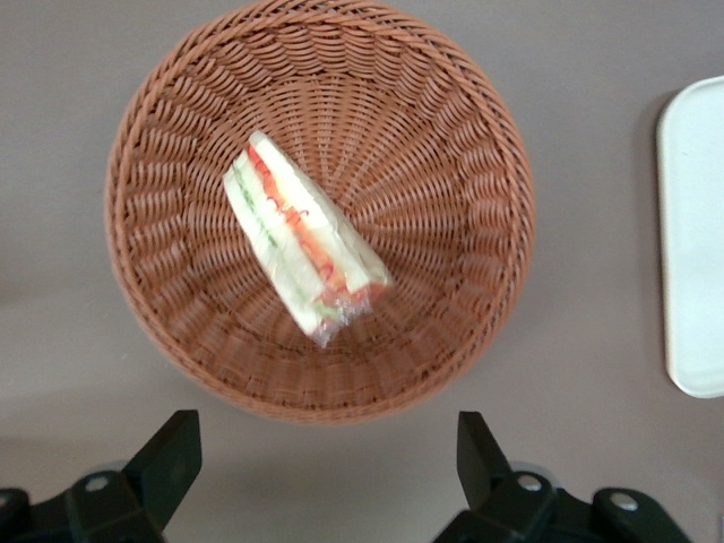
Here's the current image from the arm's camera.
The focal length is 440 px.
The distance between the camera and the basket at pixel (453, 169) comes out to 13.0 inches.
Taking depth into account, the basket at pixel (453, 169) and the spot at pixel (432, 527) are 13.4 inches apart.
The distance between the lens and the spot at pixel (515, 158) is 11.3 inches.
